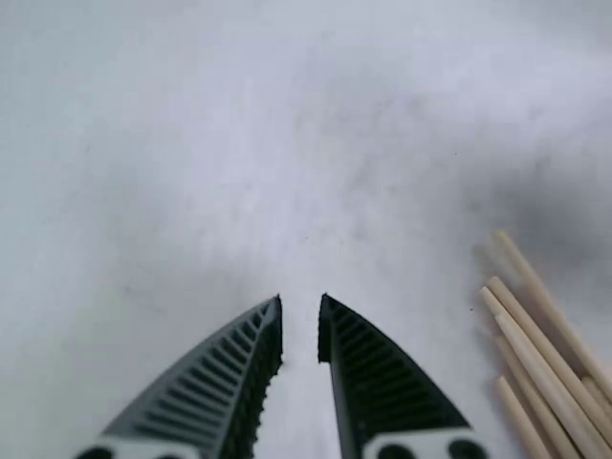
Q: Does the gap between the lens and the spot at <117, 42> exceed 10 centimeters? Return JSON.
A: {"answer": true}
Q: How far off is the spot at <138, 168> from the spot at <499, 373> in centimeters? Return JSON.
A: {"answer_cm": 16.8}
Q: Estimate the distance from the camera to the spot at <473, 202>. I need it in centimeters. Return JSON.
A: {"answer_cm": 17.5}
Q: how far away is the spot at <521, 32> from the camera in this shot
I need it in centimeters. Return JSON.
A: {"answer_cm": 18.9}
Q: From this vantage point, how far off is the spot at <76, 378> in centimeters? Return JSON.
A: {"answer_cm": 17.5}
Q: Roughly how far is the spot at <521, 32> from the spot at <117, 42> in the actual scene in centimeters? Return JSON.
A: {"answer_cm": 18.5}
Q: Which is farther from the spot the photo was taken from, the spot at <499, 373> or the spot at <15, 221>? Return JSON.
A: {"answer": "spot at <15, 221>"}
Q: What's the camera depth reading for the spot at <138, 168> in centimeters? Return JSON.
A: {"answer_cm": 19.4}
